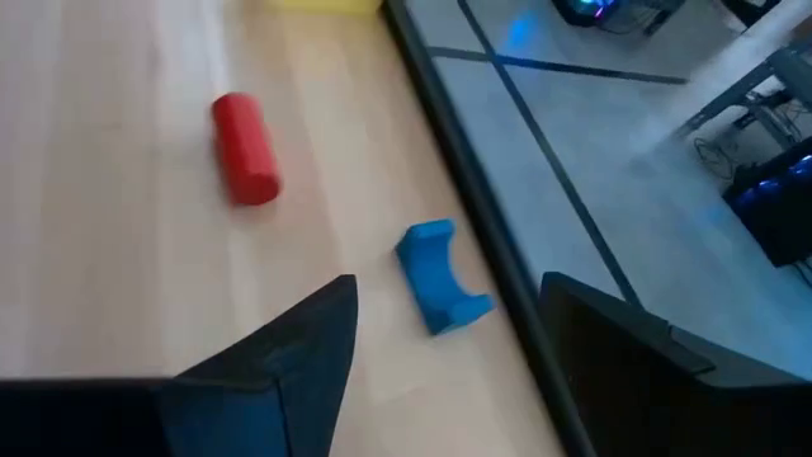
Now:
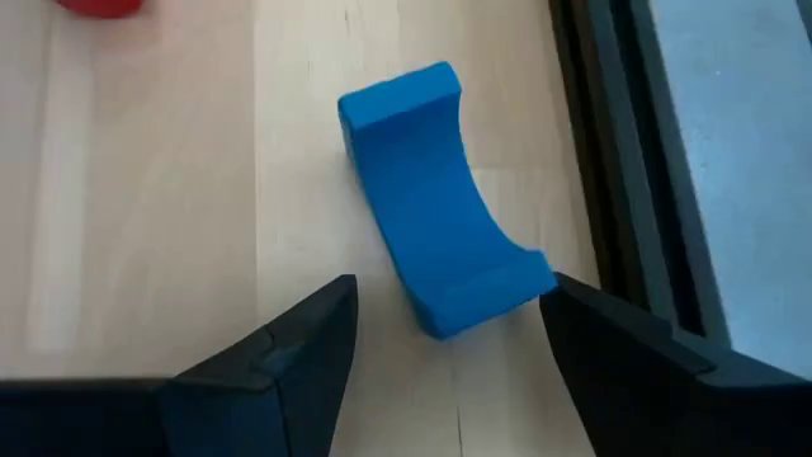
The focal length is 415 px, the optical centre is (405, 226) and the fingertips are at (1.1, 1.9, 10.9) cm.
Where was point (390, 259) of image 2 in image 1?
[415, 301]
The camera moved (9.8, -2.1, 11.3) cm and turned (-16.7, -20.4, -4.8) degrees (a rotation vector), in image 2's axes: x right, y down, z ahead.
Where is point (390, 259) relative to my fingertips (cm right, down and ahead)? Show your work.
Match in image 1: (415, 301)
Lens distortion: small
Corrected for the turn = (415, 301) rotated by (16.7, 20.4, 4.8) degrees = (569, 186)
Parallax in x = 569 - 390 = 179 px
Pixels from centre = 569 - 405 = 164 px
Depth = (focal length × move right - pixels from centre × move ahead) / parallax = (415 × 9.8 - 164 × 11.3) / 179 = (4067 - 1853.2) / 179 = 2213.8 / 179 = 12.4 cm
Right of the camera = (x - centre x) × depth / focal length = (390 - 405) × 12.4 / 415 = -0.4 cm
Down from the camera = (y - centre y) × depth / focal length = (259 - 226) × 12.4 / 415 = 1.0 cm
From the fingertips = (right, down, depth) - fingertips = (-0.4, 1.0, 12.4) - (1.1, 1.9, 10.9) = (-1.5, -0.9, 1.5) cm
Between the fingers? no
